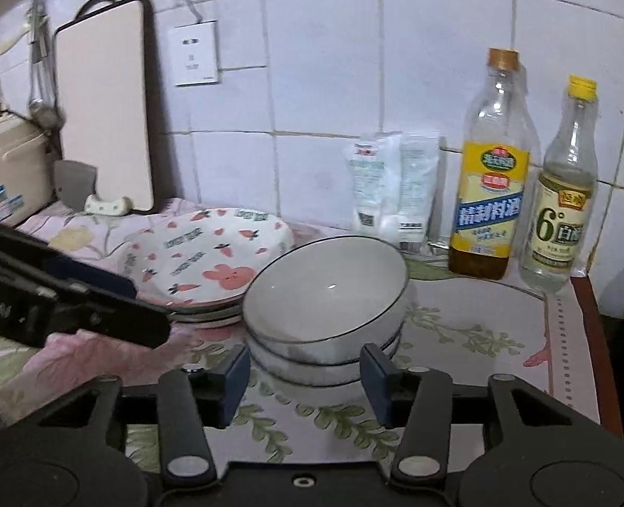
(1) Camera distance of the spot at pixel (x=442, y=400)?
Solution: about 8.1cm
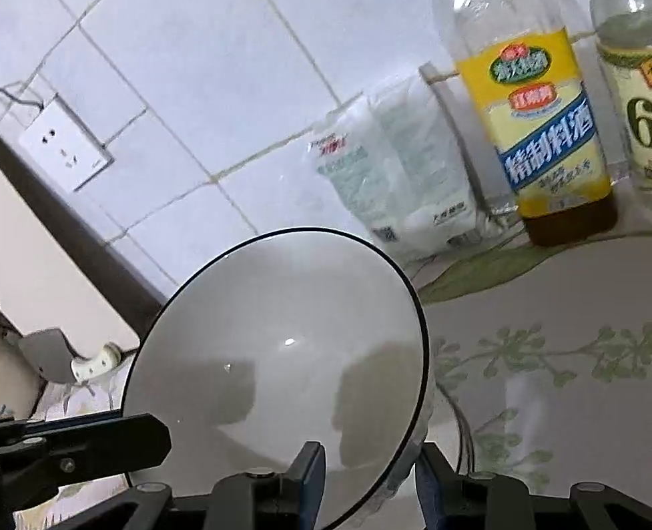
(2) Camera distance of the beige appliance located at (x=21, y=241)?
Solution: about 53.6cm
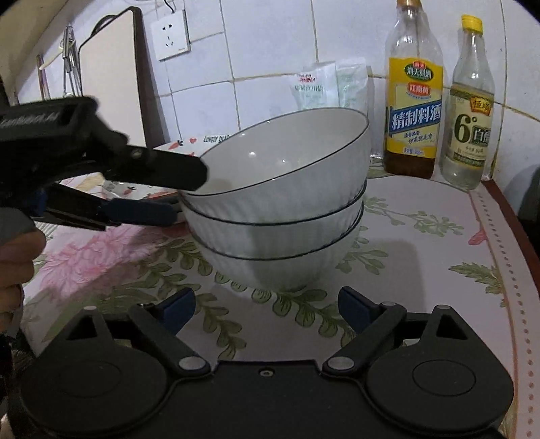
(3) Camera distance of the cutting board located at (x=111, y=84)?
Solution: about 42.6cm
